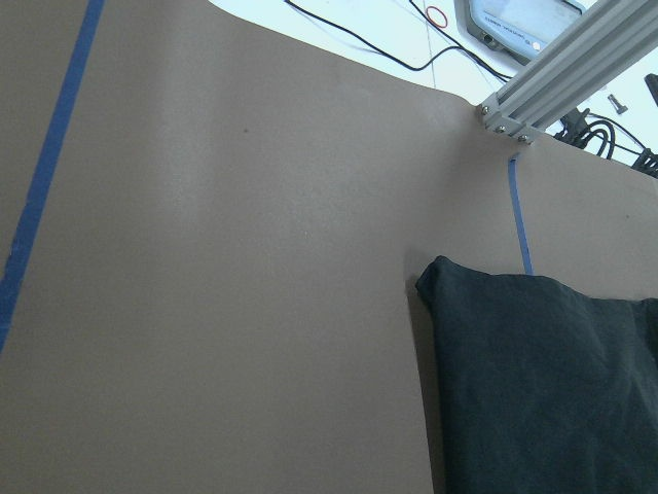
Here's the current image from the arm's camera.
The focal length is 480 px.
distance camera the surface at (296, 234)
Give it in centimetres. 35.1 cm.
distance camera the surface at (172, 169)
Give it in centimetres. 32.8 cm.
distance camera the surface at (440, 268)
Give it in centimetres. 39.3 cm.
